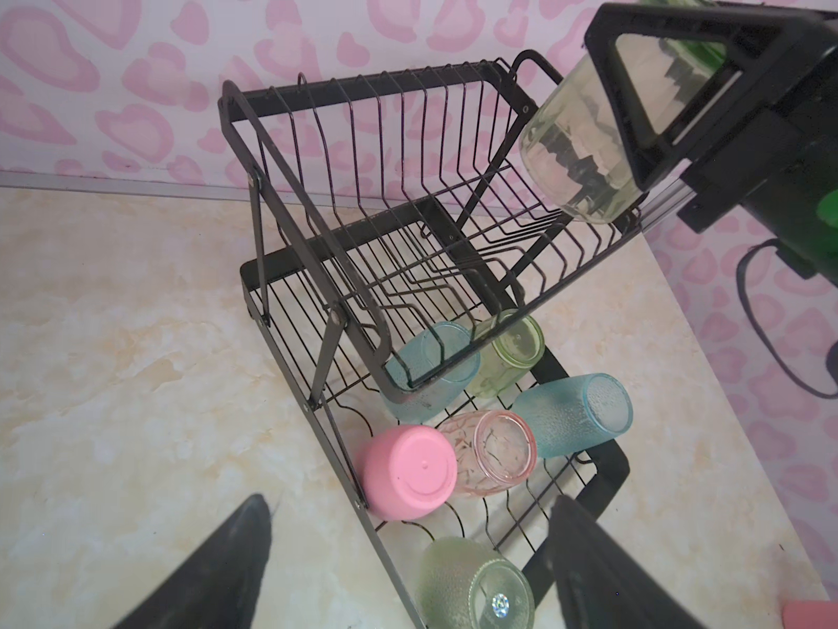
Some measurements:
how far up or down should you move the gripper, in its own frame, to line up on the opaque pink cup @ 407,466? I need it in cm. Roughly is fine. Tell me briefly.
It's 13 cm down.
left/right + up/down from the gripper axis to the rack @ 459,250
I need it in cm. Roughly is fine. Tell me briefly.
Move the gripper 7 cm right and 6 cm down.
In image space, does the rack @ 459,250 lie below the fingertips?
No.
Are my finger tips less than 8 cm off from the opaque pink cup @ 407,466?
no
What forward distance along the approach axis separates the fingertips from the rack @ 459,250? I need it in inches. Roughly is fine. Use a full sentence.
The fingertips would draw even with the rack @ 459,250 after a forward move of 17 in.
